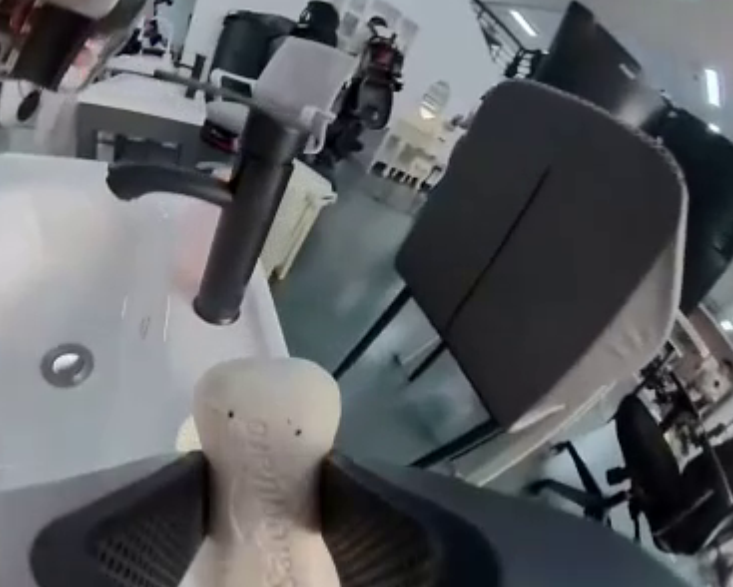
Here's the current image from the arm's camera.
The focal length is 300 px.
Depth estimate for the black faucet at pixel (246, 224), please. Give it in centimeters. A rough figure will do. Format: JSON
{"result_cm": 20}
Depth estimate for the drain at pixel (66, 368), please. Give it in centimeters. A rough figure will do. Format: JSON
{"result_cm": 21}
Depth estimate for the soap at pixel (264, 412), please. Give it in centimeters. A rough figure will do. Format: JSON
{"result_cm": 9}
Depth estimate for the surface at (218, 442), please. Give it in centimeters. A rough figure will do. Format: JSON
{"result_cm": 8}
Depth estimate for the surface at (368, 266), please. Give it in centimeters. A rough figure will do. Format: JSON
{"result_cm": 169}
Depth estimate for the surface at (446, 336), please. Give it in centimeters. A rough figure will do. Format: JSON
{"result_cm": 56}
